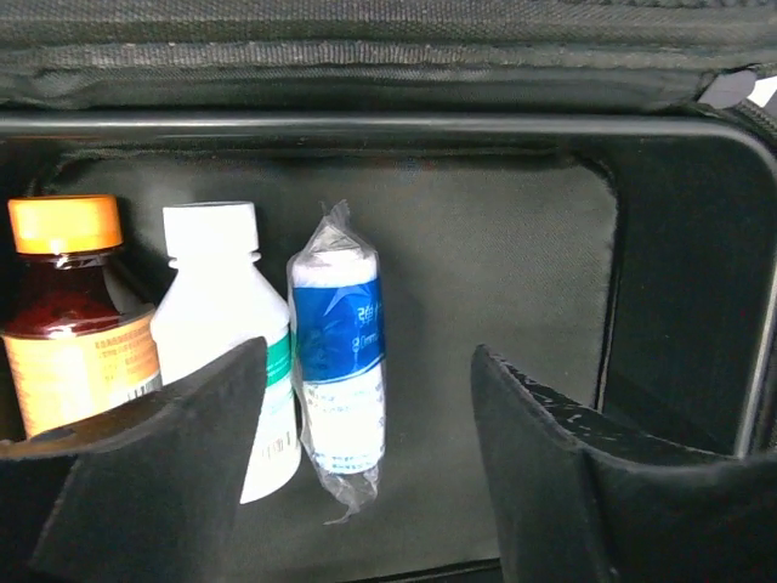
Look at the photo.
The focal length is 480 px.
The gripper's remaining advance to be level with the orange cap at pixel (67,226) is 2 cm.
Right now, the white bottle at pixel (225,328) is 4 cm from the gripper tips.
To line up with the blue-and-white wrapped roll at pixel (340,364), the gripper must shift left.
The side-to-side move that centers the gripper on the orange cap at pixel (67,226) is 9 cm left.
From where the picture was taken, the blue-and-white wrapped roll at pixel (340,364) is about 17 cm away.
